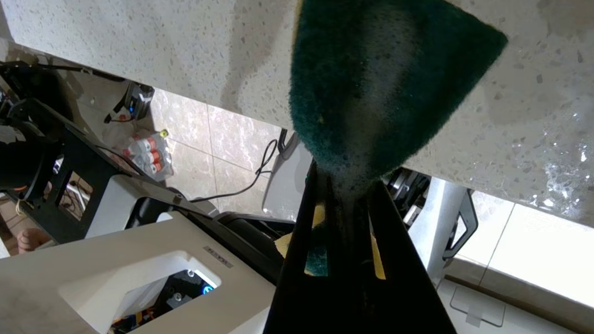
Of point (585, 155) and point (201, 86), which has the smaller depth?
point (585, 155)
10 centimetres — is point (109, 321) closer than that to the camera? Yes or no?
No
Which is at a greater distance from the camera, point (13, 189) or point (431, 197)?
point (431, 197)
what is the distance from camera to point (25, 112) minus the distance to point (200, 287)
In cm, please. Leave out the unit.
8.5
